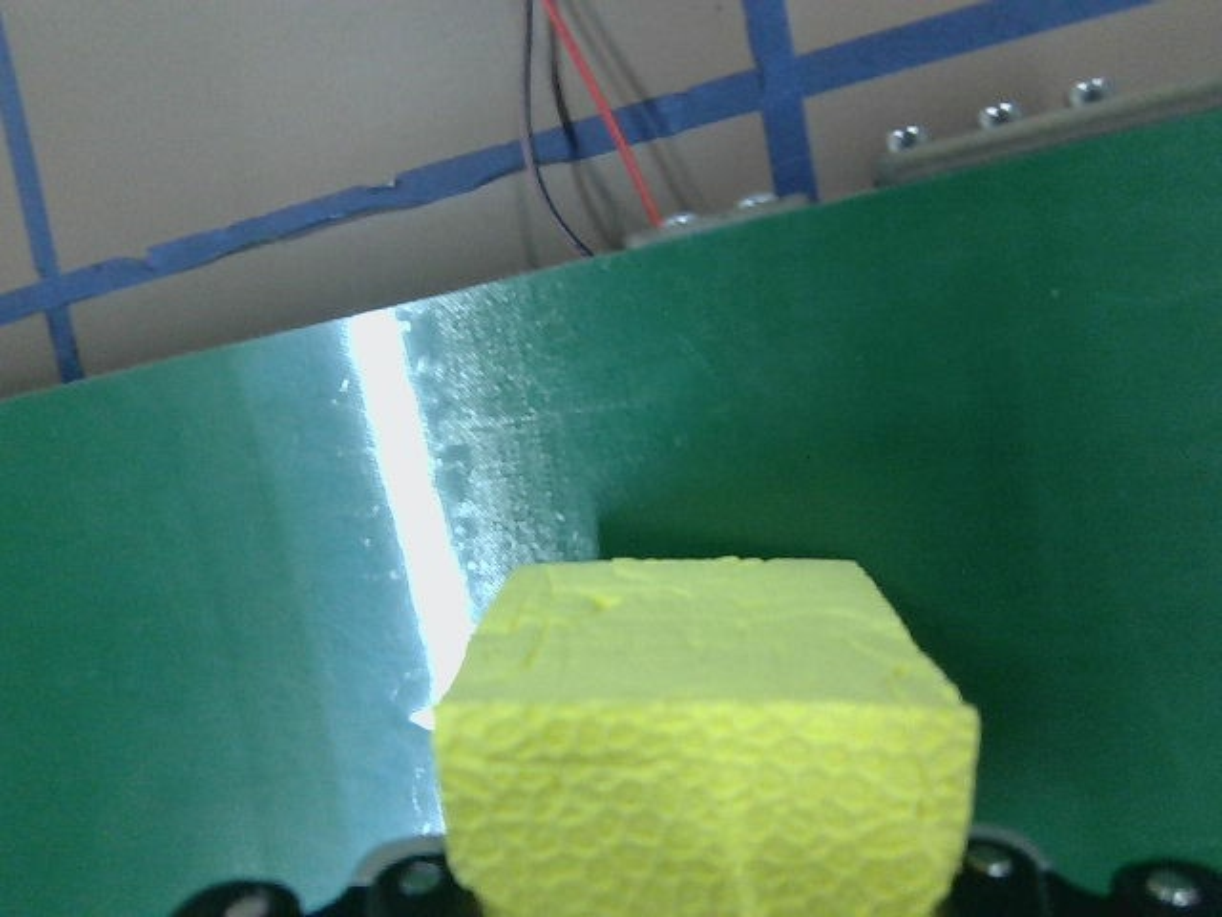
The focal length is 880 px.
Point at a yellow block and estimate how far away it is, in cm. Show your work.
Location: (673, 736)
Edge pixels: (436, 738), (976, 738)
Apparent span = 976 - 436 = 540 px
Physical span ≈ 6.5 cm
Depth = focal length · physical span / apparent span = 880 · 6.5 / 540 = 10.6 cm
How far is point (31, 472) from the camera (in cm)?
20.4
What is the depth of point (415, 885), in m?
0.109
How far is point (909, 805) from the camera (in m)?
0.106
